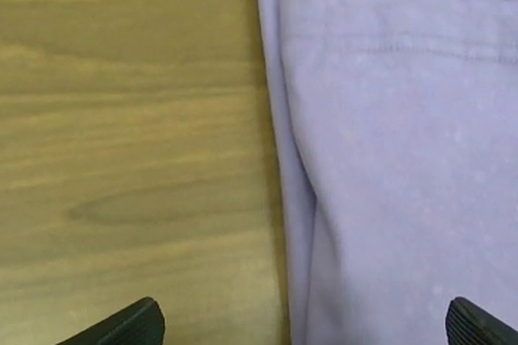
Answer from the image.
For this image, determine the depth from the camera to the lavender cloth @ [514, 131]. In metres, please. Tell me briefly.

0.243 m.

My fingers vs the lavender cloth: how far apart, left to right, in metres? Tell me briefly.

About 0.091 m right.

